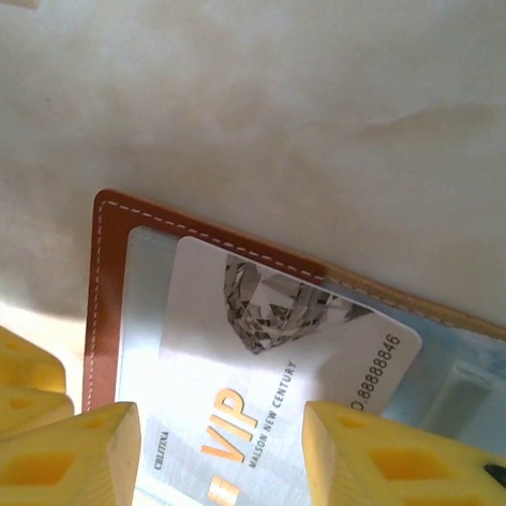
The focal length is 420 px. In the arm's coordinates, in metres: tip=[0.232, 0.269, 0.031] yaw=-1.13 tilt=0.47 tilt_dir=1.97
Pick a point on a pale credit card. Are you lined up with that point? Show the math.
Pale credit card: pixel (259, 342)
Going straight down, the gripper lands at: (246, 384)
Gap right in the image ≈ 0.003 m
Gap up in the image ≈ 0.013 m
Image right, in the arm's axes = (cos(yaw), sin(yaw)) = (cos(-1.13), sin(-1.13)) = (0.427, -0.904)
Image up, in the arm's axes = (-sin(yaw), cos(yaw)) = (0.904, 0.427)
Move = gap right · image right + gap up · image up = 0.003 · (0.427, -0.904) + 0.013 · (0.904, 0.427) = (0.013, 0.003) m
New position = tip + move = (0.232, 0.269) + (0.013, 0.003) = (0.245, 0.272) m
Length of the move = √(0.013² + 0.003²) = 0.013 m
Lined up (within 0.02 m)? 0.013 < 0.02, so yes
